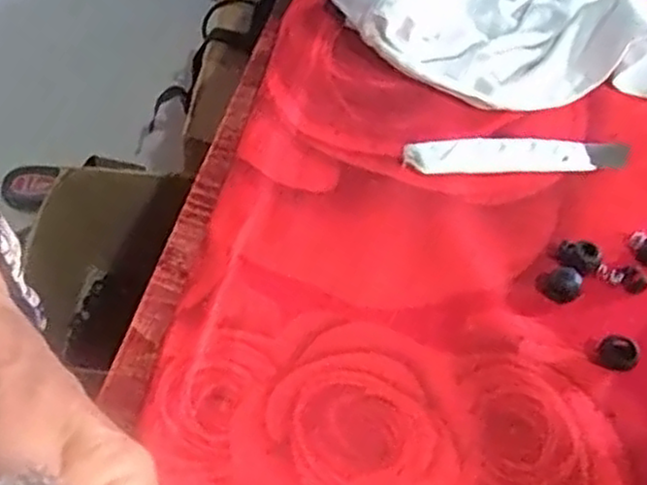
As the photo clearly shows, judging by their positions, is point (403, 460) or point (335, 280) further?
point (335, 280)

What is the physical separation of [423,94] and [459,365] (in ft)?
0.538

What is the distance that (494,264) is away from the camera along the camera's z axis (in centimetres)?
35.2

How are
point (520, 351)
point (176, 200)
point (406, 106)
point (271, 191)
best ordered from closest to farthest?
1. point (520, 351)
2. point (271, 191)
3. point (406, 106)
4. point (176, 200)

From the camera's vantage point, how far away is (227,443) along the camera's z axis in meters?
0.286

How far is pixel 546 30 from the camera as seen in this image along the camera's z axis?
1.399 feet

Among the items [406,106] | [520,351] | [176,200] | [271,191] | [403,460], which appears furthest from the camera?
[176,200]

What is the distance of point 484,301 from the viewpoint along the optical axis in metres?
0.336

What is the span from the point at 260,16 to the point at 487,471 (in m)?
0.696

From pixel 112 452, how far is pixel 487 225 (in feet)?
0.725

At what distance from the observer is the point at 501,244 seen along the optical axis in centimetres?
36.1

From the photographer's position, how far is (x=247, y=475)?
0.917 feet

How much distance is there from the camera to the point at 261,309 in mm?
324

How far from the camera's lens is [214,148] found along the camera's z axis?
1.273 feet

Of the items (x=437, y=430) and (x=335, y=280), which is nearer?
(x=437, y=430)

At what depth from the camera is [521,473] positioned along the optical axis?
292mm

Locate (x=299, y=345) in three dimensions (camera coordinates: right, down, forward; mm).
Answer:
(-10, 43, 315)

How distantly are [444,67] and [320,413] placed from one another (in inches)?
8.19

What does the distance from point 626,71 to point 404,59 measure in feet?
0.406

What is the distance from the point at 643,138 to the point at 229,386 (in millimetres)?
262

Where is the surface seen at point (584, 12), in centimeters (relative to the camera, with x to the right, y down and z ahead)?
(14.3, -12.7, 42.4)

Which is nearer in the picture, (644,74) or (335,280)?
(335,280)

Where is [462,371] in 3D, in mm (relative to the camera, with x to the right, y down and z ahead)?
(57, 53, 314)
